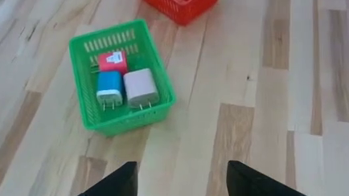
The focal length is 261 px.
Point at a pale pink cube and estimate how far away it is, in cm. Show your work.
Location: (141, 87)
Opposite edges: (126, 91), (155, 84)
Size in pixels = √((155 − 126)² + (91 − 84)²) = 30 px
Actual size ≈ 4.0 cm
Distance = focal length × actual size / size in pixels = 261 × 4.0 / 30 = 34.8 cm
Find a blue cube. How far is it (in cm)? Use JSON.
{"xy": [109, 87], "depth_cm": 35.6}
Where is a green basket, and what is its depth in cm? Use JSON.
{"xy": [83, 48], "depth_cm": 38.3}
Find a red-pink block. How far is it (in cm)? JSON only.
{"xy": [113, 61], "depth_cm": 37.6}
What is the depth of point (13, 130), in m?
0.38
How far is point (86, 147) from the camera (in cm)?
35.7
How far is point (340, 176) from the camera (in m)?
0.31
